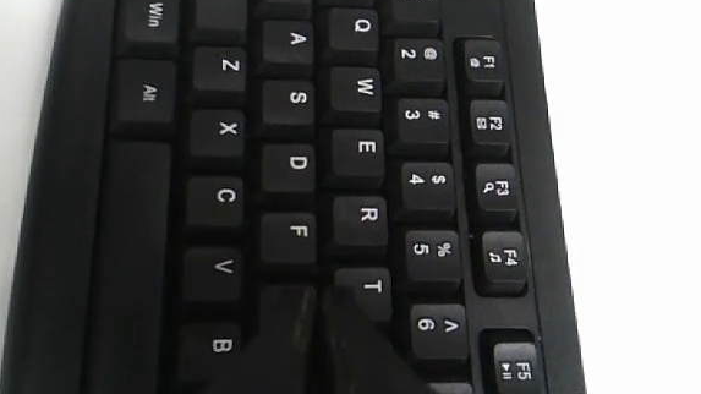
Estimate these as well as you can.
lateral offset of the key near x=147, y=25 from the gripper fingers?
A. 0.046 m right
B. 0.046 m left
B. 0.046 m left

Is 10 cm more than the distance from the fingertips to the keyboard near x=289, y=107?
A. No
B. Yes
B. Yes

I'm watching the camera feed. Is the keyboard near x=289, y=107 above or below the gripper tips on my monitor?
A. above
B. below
A. above

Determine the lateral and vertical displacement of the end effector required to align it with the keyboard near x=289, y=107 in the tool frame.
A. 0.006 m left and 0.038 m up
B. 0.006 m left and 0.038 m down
A. 0.006 m left and 0.038 m up

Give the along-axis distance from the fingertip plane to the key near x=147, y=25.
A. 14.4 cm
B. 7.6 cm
B. 7.6 cm

